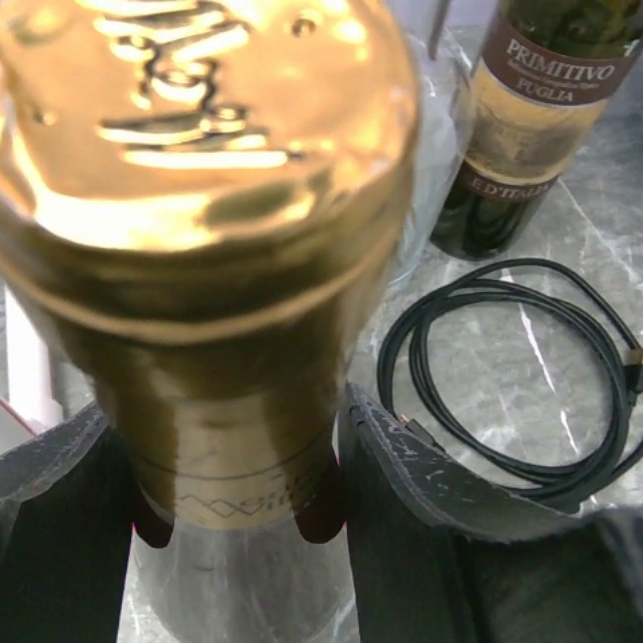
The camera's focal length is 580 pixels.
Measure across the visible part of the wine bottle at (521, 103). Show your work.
Real size: about 7.0 cm
Edges: (475, 73), (580, 142)
Apparent size = sqrt((580 - 475)^2 + (142 - 73)^2) = 126 px
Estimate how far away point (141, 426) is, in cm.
8.5
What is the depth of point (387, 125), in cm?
6.2
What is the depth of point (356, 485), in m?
0.118
